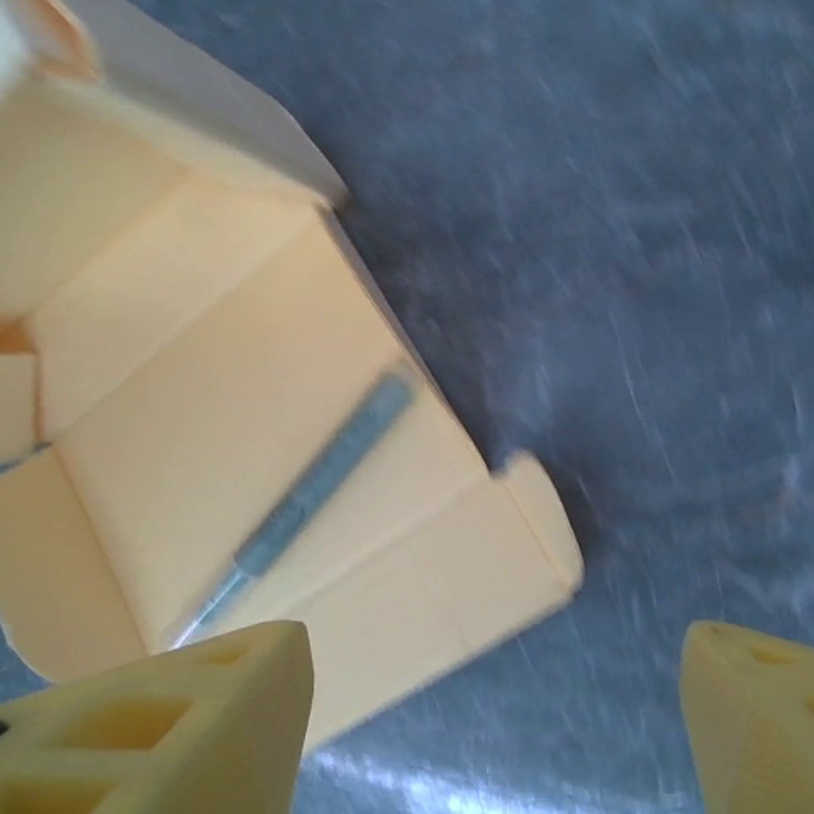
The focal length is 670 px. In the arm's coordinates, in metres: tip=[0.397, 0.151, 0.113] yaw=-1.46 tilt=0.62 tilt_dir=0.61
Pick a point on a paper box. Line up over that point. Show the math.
Paper box: at (165, 314)
Spot straight below the gripper: (606, 555)
Gap right in the image ≈ -0.143 m
Gap up in the image ≈ 0.074 m
Image right, in the arm's axes = (cos(yaw), sin(yaw)) = (cos(-1.46), sin(-1.46)) = (0.111, -0.994)
Image up, in the arm's axes = (-sin(yaw), cos(yaw)) = (0.994, 0.111)
Move = gap right × image right + gap up × image up = -0.143 × (0.111, -0.994) + 0.074 × (0.994, 0.111) = (0.058, 0.150) m
New position = tip + move = (0.397, 0.151) + (0.058, 0.150) = (0.455, 0.301) m
Distance to move = √(0.058² + 0.150²) = 0.161 m
Lined up before moving (within 0.02 m)? 0.161 ≥ 0.02, so no
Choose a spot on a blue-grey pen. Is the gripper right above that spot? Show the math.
Blue-grey pen: at (382, 406)
Spot straight below the gripper: (606, 555)
Gap right in the image ≈ -0.063 m
Gap up in the image ≈ 0.042 m
Image right, in the arm's axes = (cos(yaw), sin(yaw)) = (cos(-1.46), sin(-1.46)) = (0.111, -0.994)
Image up, in the arm's axes = (-sin(yaw), cos(yaw)) = (0.994, 0.111)
Move = gap right × image right + gap up × image up = -0.063 × (0.111, -0.994) + 0.042 × (0.994, 0.111) = (0.035, 0.067) m
New position = tip + move = (0.397, 0.151) + (0.035, 0.067) = (0.432, 0.218) m
Distance to move = √(0.035² + 0.067²) = 0.076 m
Lined up (within 0.02 m)? 0.076 ≥ 0.02, so no
